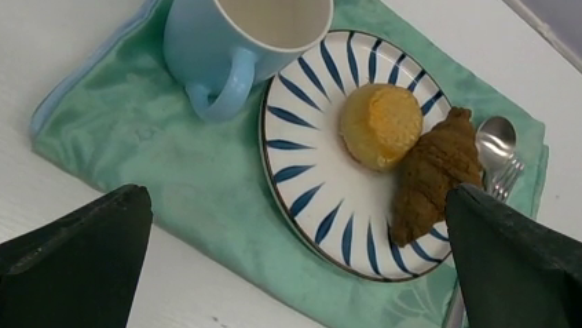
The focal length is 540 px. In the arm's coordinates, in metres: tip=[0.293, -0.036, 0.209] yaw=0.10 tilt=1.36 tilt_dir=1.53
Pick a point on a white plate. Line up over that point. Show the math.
White plate: pixel (335, 201)
Where the gripper would land: (121, 291)
Error right in the image ≈ 0.138 m
Error up in the image ≈ 0.073 m
Image right, in the arm's axes = (cos(yaw), sin(yaw)) = (cos(0.10), sin(0.10)) = (0.995, 0.100)
Image up, in the arm's axes = (-sin(yaw), cos(yaw)) = (-0.100, 0.995)
Move = error right * image right + error up * image up = 0.138 * (0.995, 0.100) + 0.073 * (-0.100, 0.995) = (0.130, 0.086) m
Goal = tip + move = (0.293, -0.036) + (0.130, 0.086) = (0.423, 0.050) m
Distance to move = sqrt(0.130^2 + 0.086^2) = 0.156 m
Lined up already (within 0.02 m)? 0.156 >= 0.02, so no
